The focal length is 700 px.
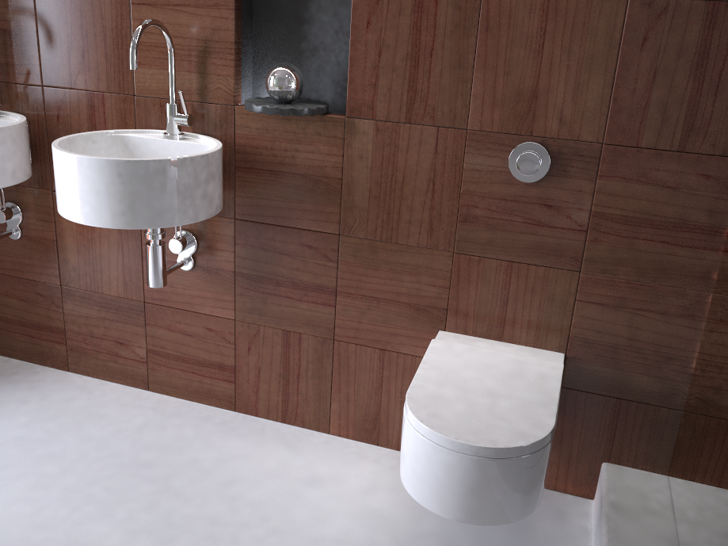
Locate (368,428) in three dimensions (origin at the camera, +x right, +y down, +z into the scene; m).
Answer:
(0.01, 0.46, 2.08)

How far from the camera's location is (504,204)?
1.75 meters

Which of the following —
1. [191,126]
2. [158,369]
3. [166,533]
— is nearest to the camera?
[166,533]

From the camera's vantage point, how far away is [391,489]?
6.28 feet

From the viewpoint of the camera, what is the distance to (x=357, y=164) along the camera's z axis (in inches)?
72.1

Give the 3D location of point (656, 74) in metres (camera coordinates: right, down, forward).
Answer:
(0.64, -0.44, 1.55)

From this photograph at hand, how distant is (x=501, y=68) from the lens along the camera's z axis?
1.65 meters

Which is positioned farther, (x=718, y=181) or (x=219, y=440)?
(x=219, y=440)

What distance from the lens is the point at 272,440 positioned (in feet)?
6.85

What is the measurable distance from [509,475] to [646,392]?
58 cm

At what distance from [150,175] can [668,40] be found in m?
1.18

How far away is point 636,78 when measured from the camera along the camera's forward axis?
1562 mm

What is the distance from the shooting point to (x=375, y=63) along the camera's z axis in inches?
68.3

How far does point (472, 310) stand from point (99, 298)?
1196mm

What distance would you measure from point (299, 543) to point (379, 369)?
53 cm

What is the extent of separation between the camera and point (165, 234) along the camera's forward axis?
1.90 meters

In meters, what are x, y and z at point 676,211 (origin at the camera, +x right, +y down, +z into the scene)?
(0.72, -0.14, 1.63)

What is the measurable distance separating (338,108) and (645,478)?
1258 mm

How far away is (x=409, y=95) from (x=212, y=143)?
1.78 feet

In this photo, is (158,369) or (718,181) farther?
(158,369)

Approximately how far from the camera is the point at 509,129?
169cm

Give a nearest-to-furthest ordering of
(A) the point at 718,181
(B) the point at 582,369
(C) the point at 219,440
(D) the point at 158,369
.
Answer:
(A) the point at 718,181 → (B) the point at 582,369 → (C) the point at 219,440 → (D) the point at 158,369

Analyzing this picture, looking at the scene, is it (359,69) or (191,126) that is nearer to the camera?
(359,69)
